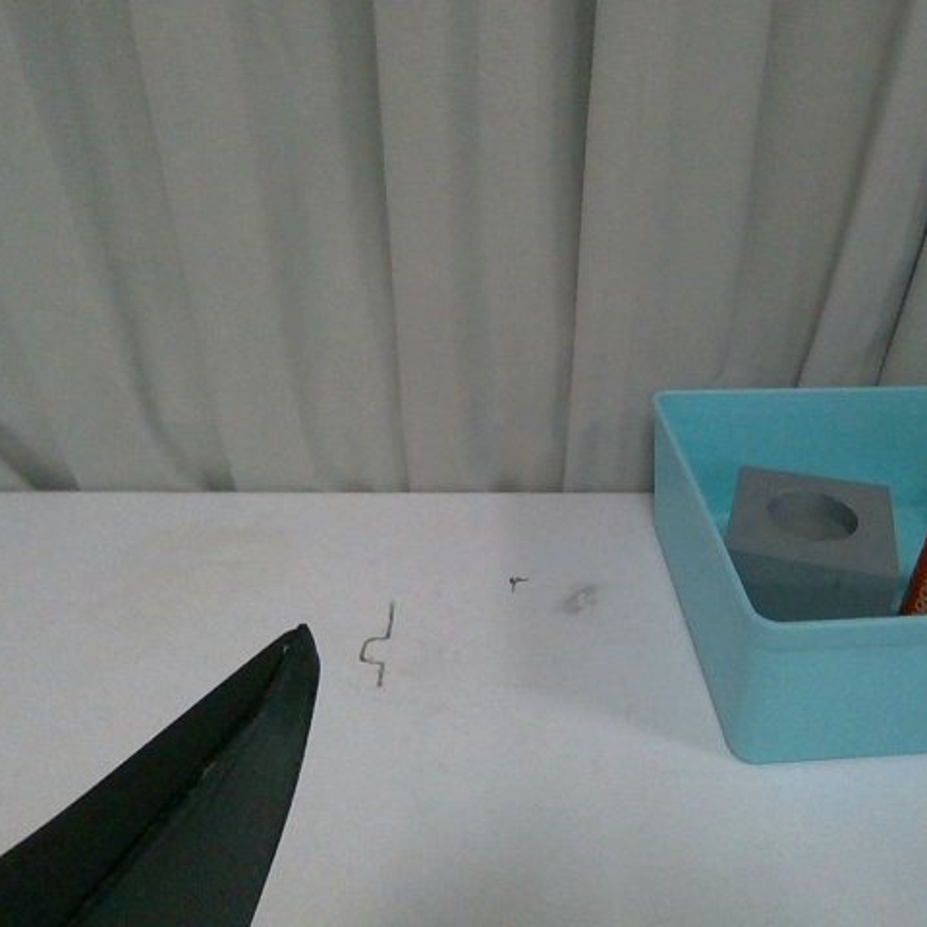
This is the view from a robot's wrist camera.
Operator: whats the distance gripper tips -> the box located at column 837, row 684
I need it in centimeters. Number only.
Robot: 29.6
